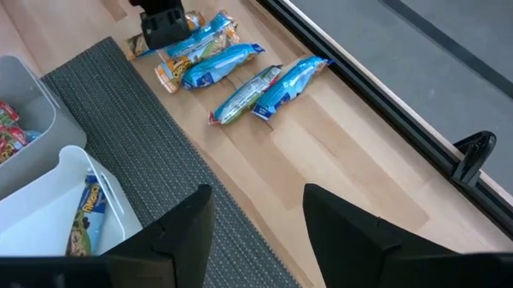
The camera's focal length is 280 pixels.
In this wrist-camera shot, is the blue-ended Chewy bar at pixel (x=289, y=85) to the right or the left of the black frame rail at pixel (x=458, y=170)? Left
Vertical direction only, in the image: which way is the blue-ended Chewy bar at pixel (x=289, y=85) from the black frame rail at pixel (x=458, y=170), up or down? Up
